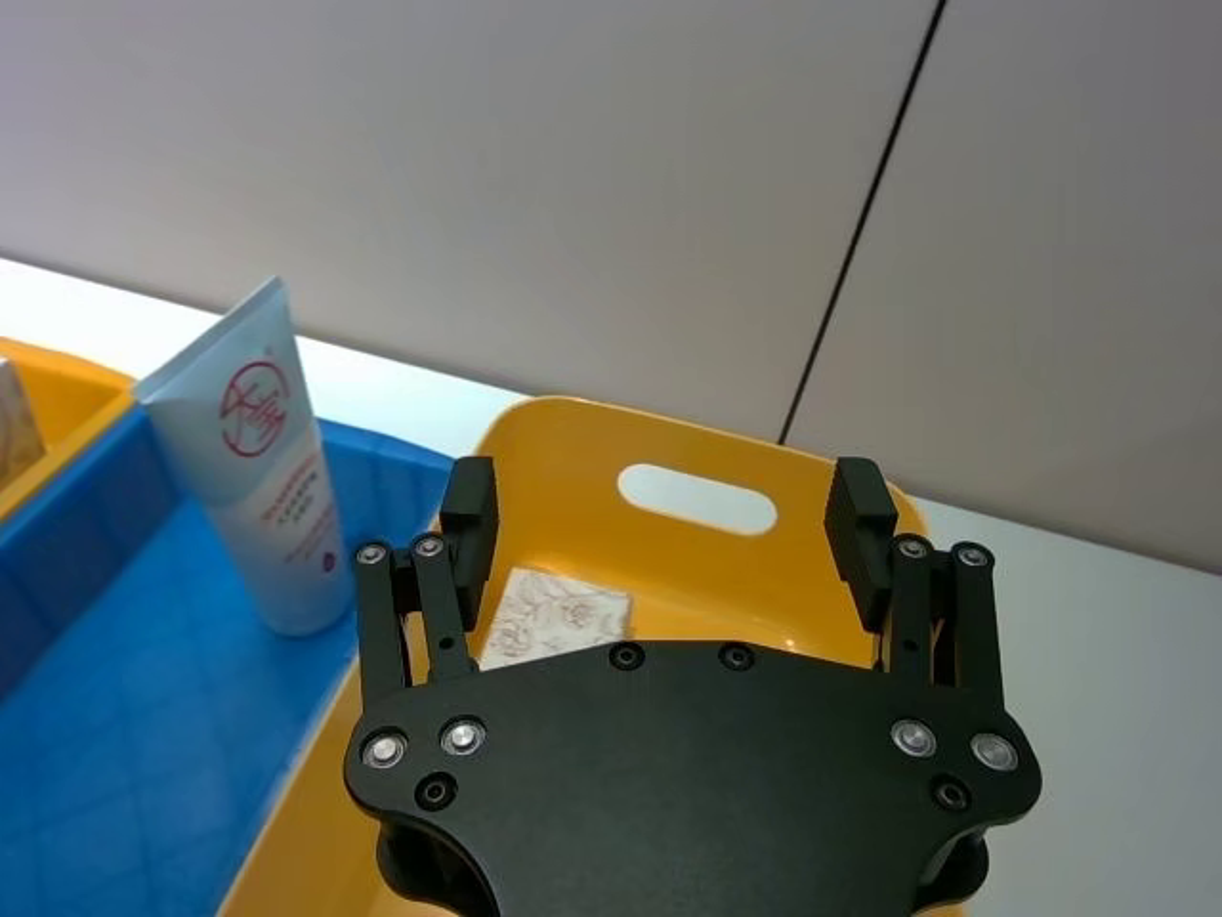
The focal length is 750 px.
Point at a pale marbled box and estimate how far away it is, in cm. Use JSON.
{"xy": [552, 623], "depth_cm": 37.6}
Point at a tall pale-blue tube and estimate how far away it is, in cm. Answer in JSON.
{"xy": [270, 459], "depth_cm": 30.3}
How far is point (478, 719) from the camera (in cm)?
11.4
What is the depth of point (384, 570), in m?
0.154
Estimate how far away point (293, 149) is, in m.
0.437
